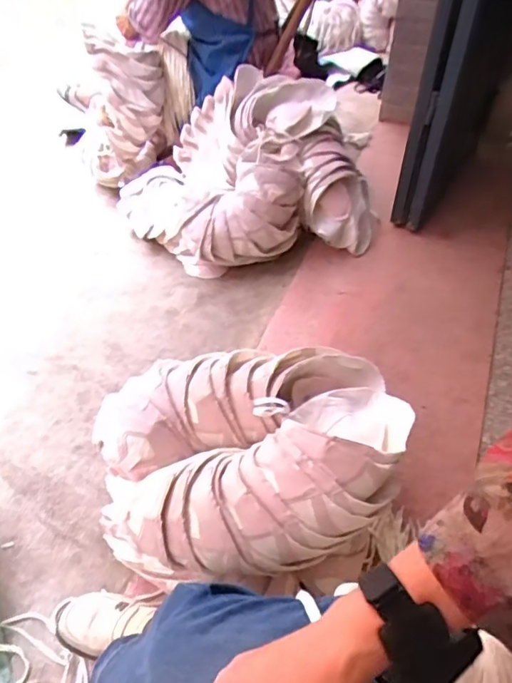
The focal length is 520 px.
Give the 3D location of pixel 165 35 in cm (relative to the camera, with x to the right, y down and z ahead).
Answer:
(-27.8, -94.4, 161.3)

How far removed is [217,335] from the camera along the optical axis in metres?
1.292

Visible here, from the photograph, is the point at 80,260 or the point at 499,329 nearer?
the point at 499,329

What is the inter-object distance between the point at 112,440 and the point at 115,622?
10.22 inches

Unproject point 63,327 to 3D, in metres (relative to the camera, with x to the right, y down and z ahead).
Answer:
(-0.527, -0.038, 1.435)

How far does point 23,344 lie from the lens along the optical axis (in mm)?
1376

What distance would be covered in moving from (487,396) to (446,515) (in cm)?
89.0

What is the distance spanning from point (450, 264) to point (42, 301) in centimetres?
117.9

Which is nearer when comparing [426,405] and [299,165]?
[426,405]

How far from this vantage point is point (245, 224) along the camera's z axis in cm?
131.4

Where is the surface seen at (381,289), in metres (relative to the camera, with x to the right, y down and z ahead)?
(0.327, -0.135, 1.366)

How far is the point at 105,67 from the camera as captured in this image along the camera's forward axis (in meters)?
1.484

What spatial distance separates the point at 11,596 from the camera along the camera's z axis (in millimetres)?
874

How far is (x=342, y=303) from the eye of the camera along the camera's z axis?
1.323 m

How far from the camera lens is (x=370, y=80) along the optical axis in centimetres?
251.0

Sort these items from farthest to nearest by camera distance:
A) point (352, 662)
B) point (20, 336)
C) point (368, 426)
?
point (20, 336), point (368, 426), point (352, 662)

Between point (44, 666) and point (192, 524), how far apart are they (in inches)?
14.54

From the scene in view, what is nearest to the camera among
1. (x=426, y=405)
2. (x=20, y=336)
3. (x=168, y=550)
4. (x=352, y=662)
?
(x=352, y=662)

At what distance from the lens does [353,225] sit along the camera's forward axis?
142.8 cm

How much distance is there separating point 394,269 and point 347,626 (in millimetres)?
1217

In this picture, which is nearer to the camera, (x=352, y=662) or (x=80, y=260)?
(x=352, y=662)

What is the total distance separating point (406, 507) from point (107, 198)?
4.468 feet

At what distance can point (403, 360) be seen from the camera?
1.169m
